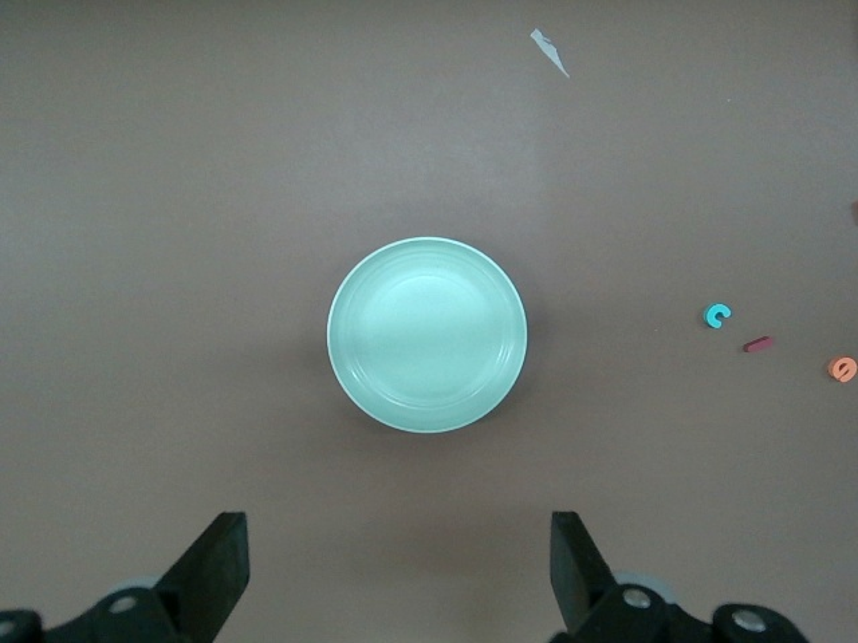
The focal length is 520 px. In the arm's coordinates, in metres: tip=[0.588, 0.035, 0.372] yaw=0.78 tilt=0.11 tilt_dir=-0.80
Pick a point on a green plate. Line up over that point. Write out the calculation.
Green plate: pixel (426, 324)
Going straight down, the gripper lands at: (423, 316)
Gap right in the picture ≈ 0.004 m
Gap up in the picture ≈ -0.009 m
Picture right, in the arm's axes = (cos(yaw), sin(yaw)) = (cos(0.78), sin(0.78)) = (0.711, 0.703)
Picture up, in the arm's axes = (-sin(yaw), cos(yaw)) = (-0.703, 0.711)
Move = gap right × picture right + gap up × picture up = 0.004 × (0.711, 0.703) + (-0.009) × (-0.703, 0.711) = (0.009, -0.004) m
Target = tip + move = (0.588, 0.035) + (0.009, -0.004) = (0.597, 0.031) m
Distance to move = √(0.009² + (-0.004)²) = 0.010 m
Lined up before moving (within 0.02 m)? 0.010 < 0.02, so yes
